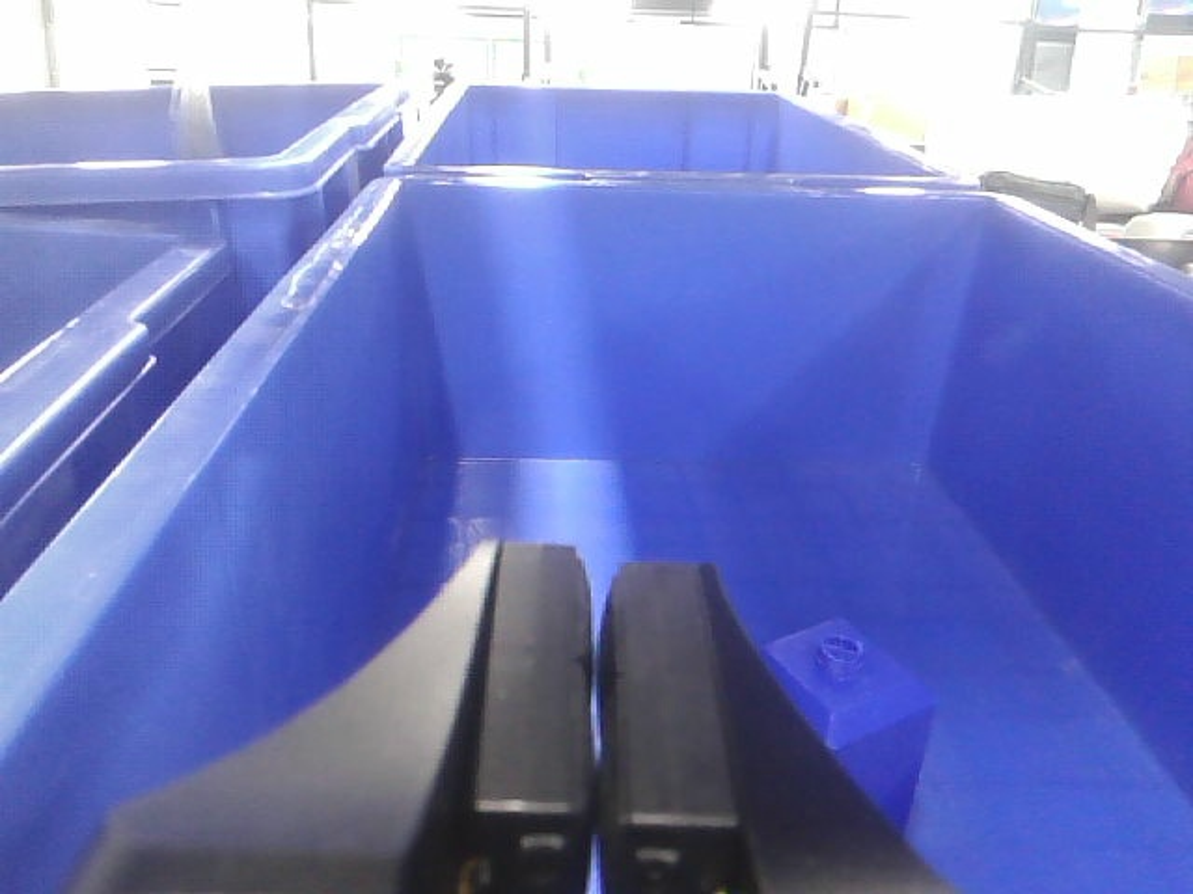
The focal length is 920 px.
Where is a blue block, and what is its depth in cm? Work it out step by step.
Pixel: (850, 690)
Opposite edges: (808, 630), (919, 770)
Size in pixels = √((919 - 808)² + (770 - 630)²) = 179 px
True size ≈ 5.6 cm
Depth = focal length · true size / size in pixels = 920 · 5.6 / 179 = 28.8 cm
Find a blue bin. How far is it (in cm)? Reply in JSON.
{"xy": [925, 442], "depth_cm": 56.8}
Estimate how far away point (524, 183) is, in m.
0.511
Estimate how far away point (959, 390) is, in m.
0.535
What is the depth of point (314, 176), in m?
0.421
